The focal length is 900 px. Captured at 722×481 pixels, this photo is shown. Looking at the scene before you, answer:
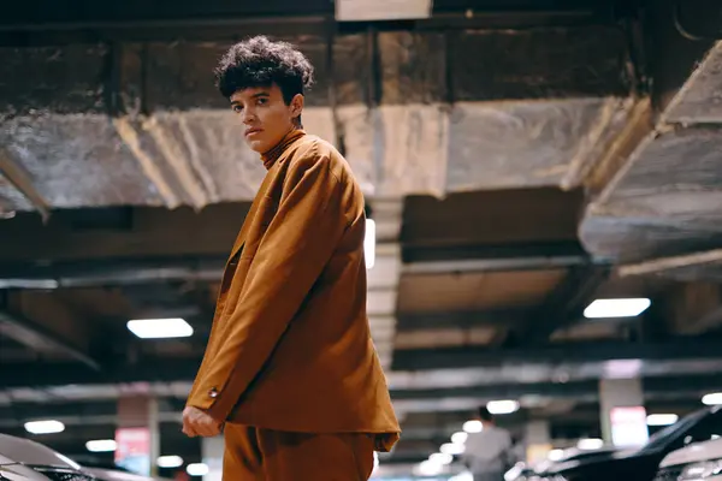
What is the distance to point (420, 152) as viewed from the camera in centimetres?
488

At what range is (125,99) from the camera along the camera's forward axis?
4.37m

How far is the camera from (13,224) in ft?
25.1

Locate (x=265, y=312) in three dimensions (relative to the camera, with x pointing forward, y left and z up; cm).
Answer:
(170, 18, -14)

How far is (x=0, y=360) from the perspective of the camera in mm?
14531

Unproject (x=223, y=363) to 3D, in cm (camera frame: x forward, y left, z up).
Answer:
(167, 26, -23)

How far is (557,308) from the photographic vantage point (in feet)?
39.4

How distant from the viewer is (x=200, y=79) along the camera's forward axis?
4371mm

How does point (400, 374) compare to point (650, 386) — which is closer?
point (400, 374)

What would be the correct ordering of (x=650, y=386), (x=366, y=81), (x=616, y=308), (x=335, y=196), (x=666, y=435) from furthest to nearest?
(x=650, y=386) → (x=616, y=308) → (x=666, y=435) → (x=366, y=81) → (x=335, y=196)

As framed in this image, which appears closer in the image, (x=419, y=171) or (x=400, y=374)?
(x=419, y=171)

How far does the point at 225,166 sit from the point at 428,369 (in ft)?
26.0

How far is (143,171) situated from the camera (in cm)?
500

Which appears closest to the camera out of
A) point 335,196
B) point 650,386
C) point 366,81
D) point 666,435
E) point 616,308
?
point 335,196

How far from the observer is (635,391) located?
15.6m

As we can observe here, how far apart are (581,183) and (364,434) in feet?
13.7

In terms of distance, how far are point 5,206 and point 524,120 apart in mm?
3120

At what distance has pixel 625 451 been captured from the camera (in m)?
6.05

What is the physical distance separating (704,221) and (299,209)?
4.51m

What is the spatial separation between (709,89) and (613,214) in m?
1.68

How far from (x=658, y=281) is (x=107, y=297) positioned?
711 cm

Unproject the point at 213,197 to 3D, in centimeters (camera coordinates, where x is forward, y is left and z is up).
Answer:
(553, 91, 26)
